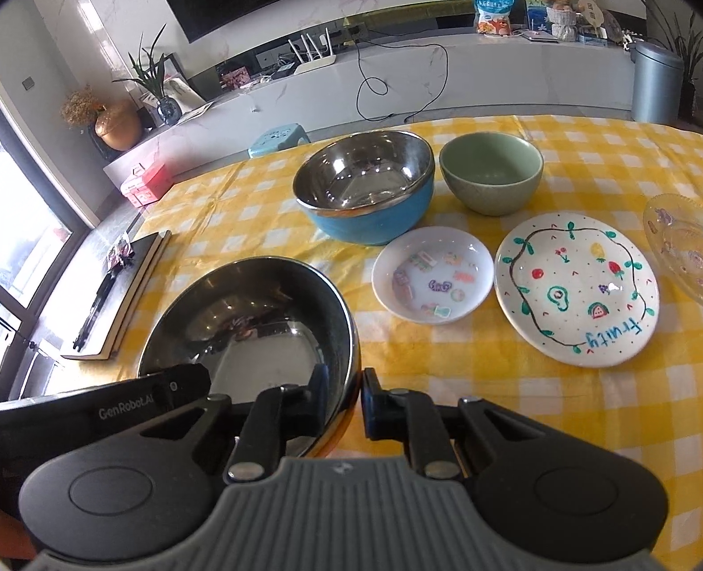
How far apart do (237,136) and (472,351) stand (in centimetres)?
169.6

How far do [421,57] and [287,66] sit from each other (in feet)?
2.131

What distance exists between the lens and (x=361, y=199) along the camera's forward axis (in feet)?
0.993

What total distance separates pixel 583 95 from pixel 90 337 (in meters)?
1.826

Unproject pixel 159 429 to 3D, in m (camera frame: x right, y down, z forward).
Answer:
(-0.047, 0.035, 0.067)

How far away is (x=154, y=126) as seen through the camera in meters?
1.722

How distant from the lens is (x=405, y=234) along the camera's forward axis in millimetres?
286

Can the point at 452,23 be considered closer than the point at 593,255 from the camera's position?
No

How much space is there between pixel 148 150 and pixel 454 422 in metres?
2.190

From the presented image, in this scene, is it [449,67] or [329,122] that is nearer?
[449,67]

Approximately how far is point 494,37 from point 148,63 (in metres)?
1.808

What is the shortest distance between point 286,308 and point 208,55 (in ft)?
6.315

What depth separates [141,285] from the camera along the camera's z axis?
0.390m

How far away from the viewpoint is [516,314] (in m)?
0.215

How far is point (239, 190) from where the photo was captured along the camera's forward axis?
0.470m

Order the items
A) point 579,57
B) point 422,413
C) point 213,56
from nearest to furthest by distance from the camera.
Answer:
point 422,413 → point 579,57 → point 213,56

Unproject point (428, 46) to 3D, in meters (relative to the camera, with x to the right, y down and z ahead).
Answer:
(0.323, -1.001, 1.102)

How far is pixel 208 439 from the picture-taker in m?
0.067

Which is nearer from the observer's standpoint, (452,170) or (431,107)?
(452,170)

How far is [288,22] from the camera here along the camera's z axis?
48.98 inches

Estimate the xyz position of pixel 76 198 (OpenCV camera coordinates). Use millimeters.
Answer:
(-1945, -644, 1712)

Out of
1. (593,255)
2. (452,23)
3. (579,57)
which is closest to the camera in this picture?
(593,255)

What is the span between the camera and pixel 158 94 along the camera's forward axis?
4.687ft
